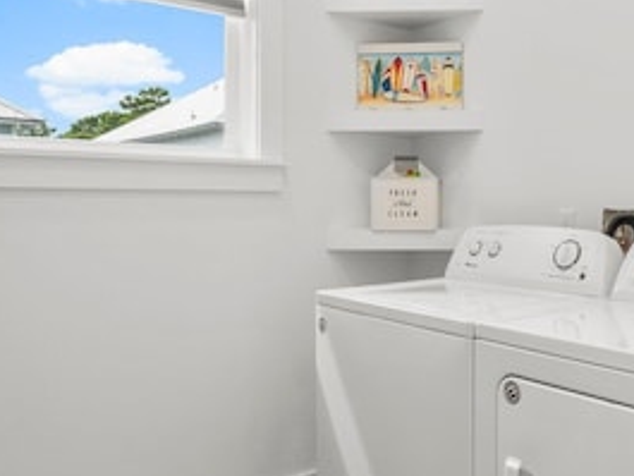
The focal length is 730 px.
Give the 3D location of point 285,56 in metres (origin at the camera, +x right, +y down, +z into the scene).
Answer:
(-0.09, -0.57, 2.32)

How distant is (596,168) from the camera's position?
195cm

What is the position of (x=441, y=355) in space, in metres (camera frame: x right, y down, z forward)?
(0.26, 0.25, 1.52)

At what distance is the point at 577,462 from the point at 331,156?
144 cm

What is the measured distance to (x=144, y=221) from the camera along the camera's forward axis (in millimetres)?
2112

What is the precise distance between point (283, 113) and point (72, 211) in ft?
2.21

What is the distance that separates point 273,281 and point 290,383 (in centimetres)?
34

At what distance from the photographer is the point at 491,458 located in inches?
55.0

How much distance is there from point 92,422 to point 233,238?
24.2 inches

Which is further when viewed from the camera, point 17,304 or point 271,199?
point 271,199

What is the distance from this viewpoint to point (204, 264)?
86.9 inches

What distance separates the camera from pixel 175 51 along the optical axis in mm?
2293

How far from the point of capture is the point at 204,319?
2.22 m

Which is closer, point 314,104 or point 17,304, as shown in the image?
point 17,304

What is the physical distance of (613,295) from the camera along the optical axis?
5.42 feet

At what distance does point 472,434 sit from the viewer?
1446 mm

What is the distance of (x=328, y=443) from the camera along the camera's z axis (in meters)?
1.90

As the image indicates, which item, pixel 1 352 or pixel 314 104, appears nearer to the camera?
pixel 1 352

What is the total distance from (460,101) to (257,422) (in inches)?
47.2

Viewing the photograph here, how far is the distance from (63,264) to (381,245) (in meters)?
0.93

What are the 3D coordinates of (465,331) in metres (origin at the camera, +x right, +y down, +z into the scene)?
(0.30, 0.19, 1.46)
